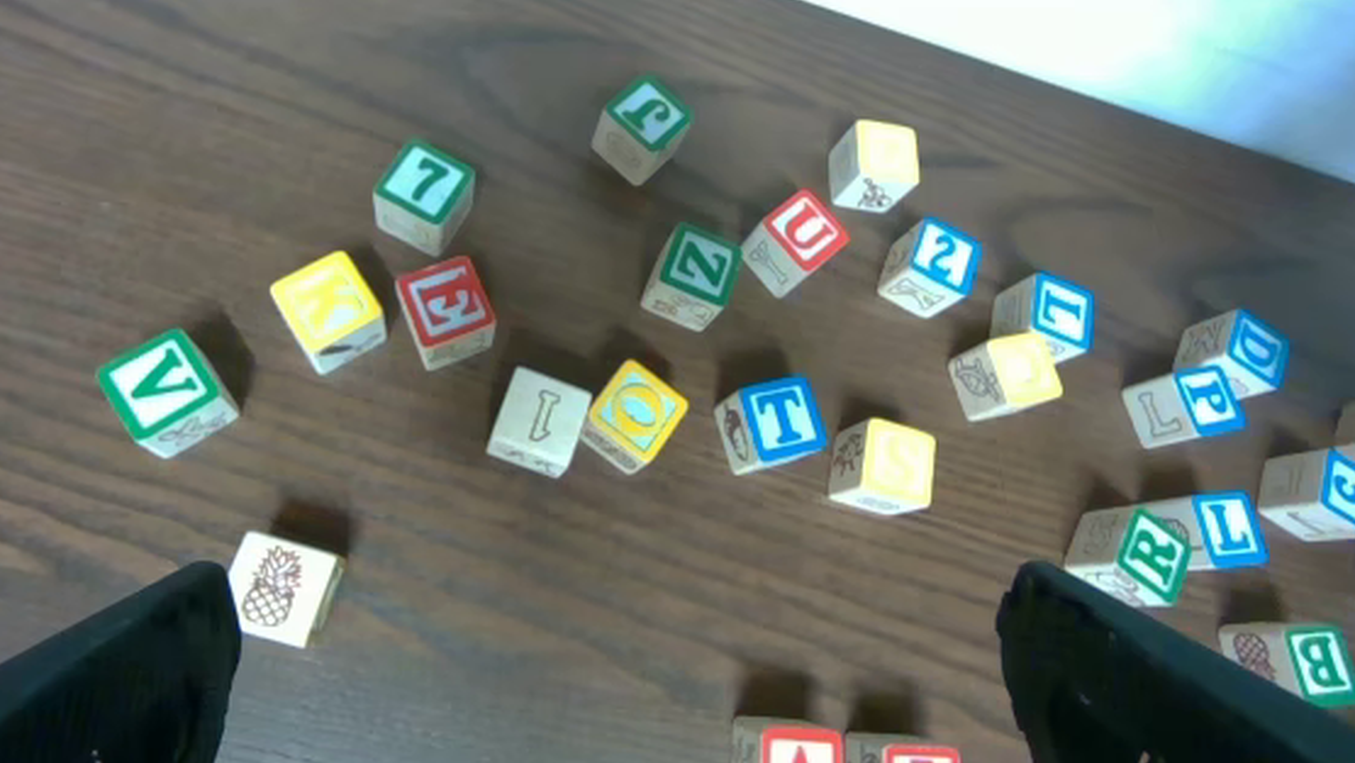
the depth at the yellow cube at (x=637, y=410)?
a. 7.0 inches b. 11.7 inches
b. 11.7 inches
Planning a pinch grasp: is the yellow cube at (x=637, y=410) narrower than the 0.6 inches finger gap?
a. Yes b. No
b. No
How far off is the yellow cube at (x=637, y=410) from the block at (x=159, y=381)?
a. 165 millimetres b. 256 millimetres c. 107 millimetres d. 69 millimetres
a. 165 millimetres
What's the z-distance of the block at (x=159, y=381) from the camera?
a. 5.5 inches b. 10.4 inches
b. 10.4 inches
